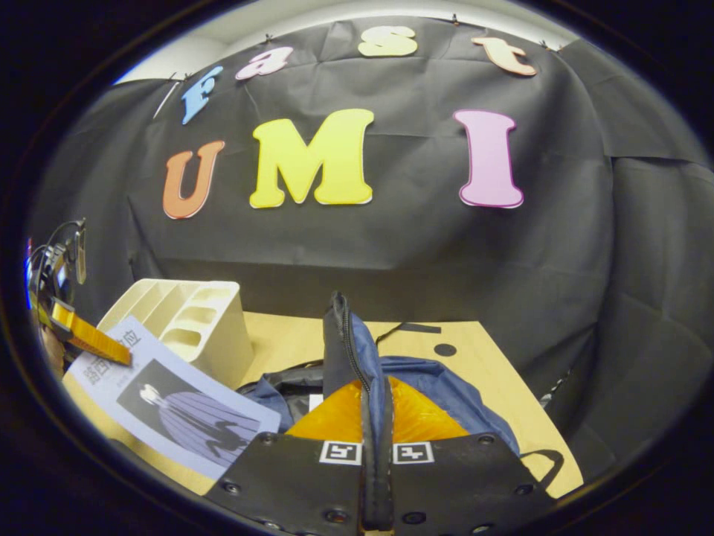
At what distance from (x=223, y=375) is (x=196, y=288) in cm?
25.4

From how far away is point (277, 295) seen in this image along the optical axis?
2.344 feet

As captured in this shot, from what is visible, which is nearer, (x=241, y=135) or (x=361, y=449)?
(x=361, y=449)

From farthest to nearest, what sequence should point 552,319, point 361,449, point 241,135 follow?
1. point 241,135
2. point 552,319
3. point 361,449

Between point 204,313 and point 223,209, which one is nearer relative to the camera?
point 204,313

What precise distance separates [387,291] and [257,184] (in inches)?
20.43

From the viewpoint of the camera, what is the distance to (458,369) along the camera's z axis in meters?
0.461

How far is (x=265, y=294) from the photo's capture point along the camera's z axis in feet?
2.368

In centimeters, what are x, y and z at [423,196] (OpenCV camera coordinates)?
(15.4, -19.7, 54.6)

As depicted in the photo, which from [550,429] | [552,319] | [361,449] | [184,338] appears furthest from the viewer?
[552,319]

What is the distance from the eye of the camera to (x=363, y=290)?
2.156 feet

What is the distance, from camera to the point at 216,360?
337 mm

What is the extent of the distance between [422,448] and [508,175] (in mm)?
624

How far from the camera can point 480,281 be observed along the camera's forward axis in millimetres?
593

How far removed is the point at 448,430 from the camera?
0.233 feet

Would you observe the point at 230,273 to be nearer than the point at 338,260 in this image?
No

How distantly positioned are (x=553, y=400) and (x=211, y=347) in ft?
3.505

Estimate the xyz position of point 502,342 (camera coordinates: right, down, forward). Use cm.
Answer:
(44.0, 24.5, 61.5)

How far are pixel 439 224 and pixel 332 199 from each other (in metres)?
0.275

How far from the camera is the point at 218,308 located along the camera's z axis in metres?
0.392

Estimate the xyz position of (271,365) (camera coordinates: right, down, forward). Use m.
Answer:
(-0.197, 0.241, 0.483)

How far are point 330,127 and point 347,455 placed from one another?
71.7 cm

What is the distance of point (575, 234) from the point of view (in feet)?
1.520
